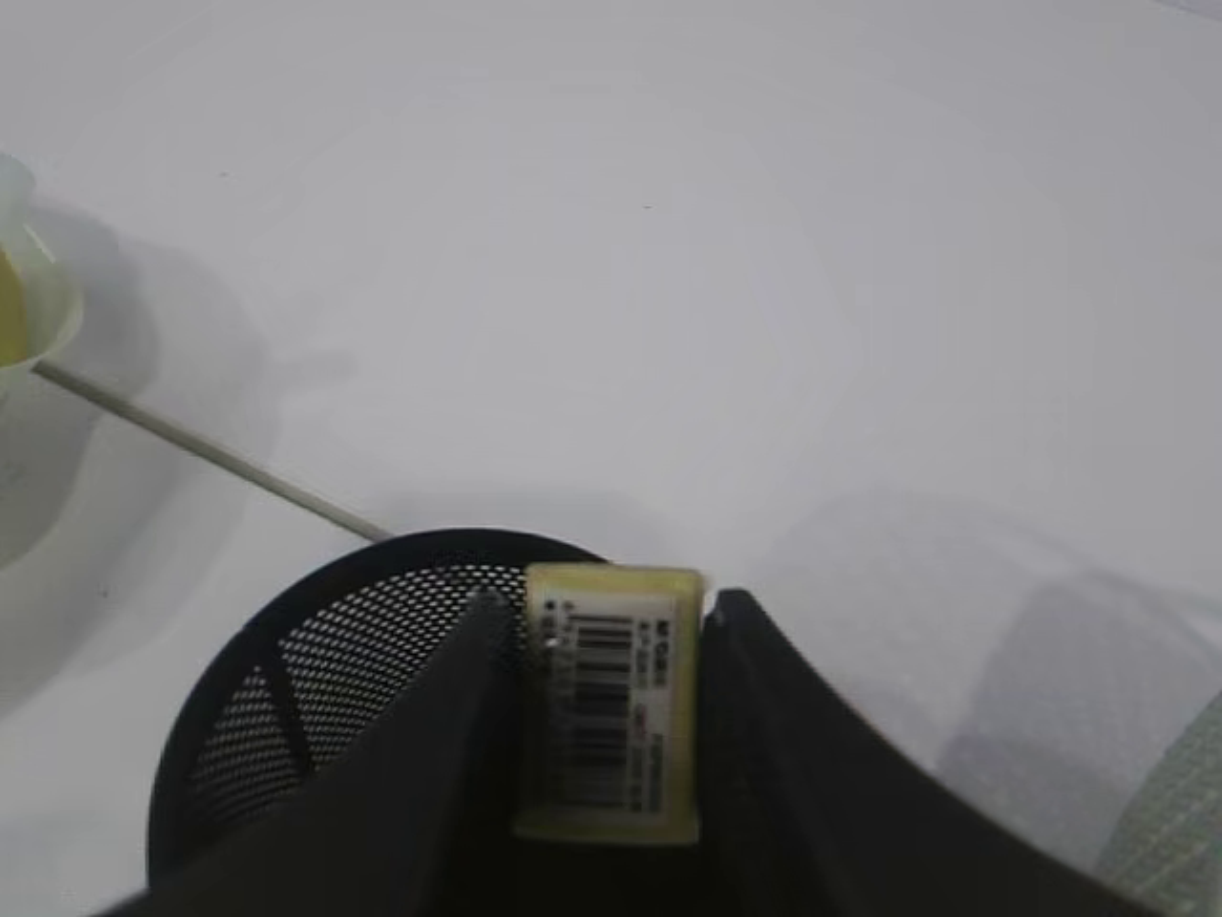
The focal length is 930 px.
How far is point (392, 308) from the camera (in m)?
0.343
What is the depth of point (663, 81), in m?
0.474
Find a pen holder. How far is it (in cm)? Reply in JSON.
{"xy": [308, 669], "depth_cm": 15.8}
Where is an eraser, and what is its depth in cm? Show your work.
Pixel: (608, 702)
Edges: (605, 843), (616, 566)
Size in pixels = sqrt((616 - 605)**2 + (843 - 566)**2) = 277 px
Actual size ~ 3.1 cm
Distance from the camera = focal length * actual size / size in pixels = 930 * 3.1 / 277 = 10.4 cm
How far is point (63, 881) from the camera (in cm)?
20.8
